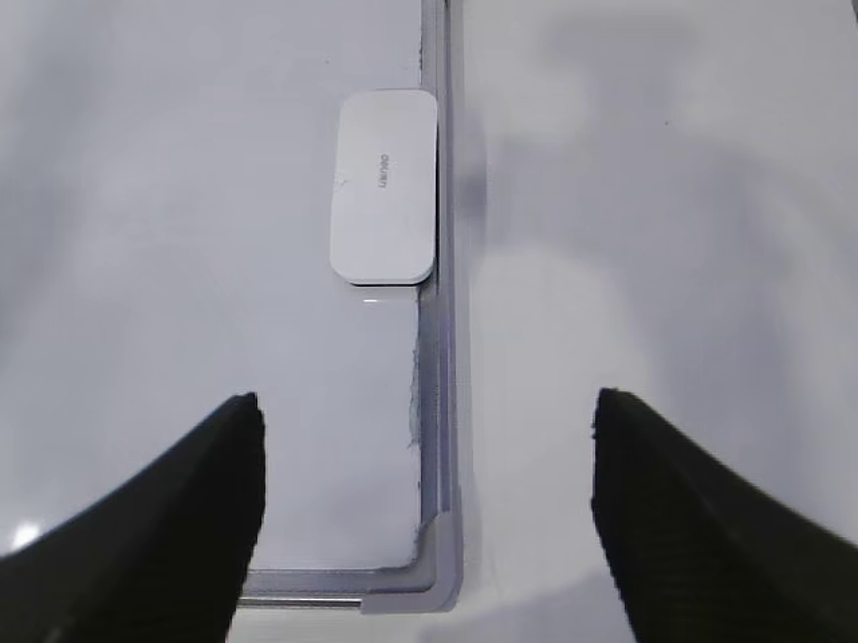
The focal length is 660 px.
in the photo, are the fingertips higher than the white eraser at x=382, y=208 No
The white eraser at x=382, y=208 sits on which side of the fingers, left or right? Left
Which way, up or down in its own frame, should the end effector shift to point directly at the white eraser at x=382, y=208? Down
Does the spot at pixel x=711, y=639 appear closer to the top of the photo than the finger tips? No
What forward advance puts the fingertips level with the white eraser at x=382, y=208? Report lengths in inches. About 10.7 in
